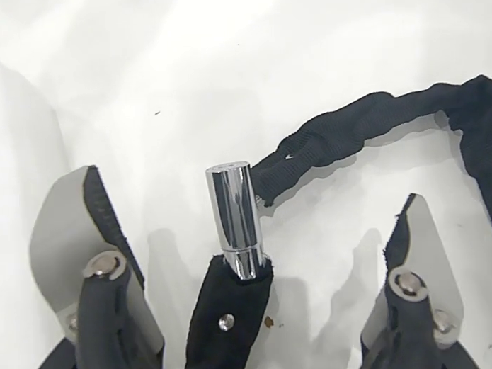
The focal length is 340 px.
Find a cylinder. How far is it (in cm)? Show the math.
Location: (231, 190)
Edge pixels: (226, 163), (248, 279)
Span in the image = √((248 − 226)² + (279 − 163)²) = 118 px
Physical span ≈ 5.0 cm
Distance = focal length × physical span ÷ span in the image = 340 × 5.0 ÷ 118 = 14.4 cm
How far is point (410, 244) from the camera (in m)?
0.098
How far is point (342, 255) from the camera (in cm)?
16.5
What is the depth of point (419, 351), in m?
0.072
